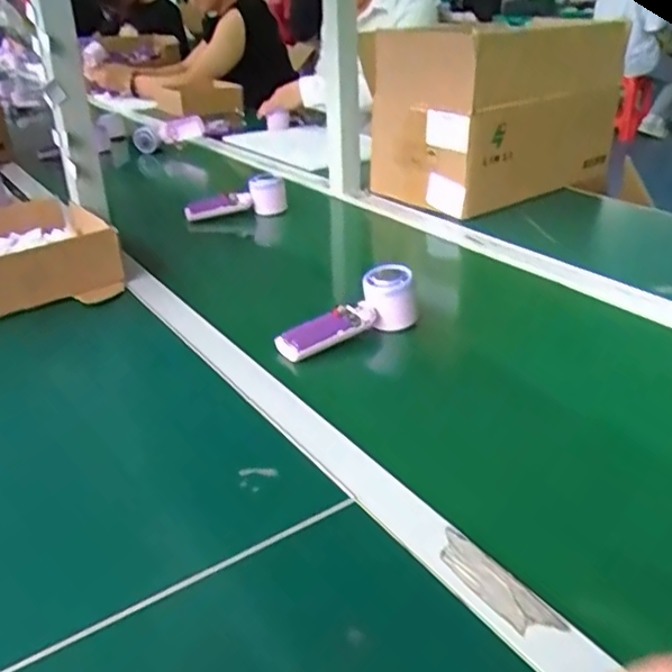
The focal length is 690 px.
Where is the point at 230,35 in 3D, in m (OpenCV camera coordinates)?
(-0.312, -0.894, 2.065)

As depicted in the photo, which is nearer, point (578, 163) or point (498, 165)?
point (498, 165)

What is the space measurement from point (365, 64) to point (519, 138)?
0.880 feet

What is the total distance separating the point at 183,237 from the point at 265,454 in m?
0.39

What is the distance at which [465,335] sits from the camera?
3.394 feet

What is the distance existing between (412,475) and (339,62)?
2.252ft

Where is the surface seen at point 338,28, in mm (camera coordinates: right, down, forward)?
(4, -477, 1078)

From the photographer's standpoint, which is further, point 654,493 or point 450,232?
point 450,232

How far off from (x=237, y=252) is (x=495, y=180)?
1.457 ft

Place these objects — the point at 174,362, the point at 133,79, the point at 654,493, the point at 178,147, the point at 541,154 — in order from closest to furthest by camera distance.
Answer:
the point at 654,493 < the point at 174,362 < the point at 541,154 < the point at 178,147 < the point at 133,79

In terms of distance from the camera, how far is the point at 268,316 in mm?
1338

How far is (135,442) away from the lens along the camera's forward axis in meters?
0.99

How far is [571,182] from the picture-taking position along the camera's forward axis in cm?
119.6

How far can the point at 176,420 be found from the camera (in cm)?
104.2

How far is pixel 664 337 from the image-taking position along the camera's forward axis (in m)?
0.88

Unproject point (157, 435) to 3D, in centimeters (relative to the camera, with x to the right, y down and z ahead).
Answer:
(-26.0, 14.5, 101.4)

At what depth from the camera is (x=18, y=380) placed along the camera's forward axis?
2.722ft

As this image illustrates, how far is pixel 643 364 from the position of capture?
893mm

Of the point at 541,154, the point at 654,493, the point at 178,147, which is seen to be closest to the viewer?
the point at 654,493

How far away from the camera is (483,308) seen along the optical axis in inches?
39.18

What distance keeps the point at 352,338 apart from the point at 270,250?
519 millimetres

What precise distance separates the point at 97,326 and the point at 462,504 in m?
0.50

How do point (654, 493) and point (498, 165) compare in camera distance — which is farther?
point (498, 165)
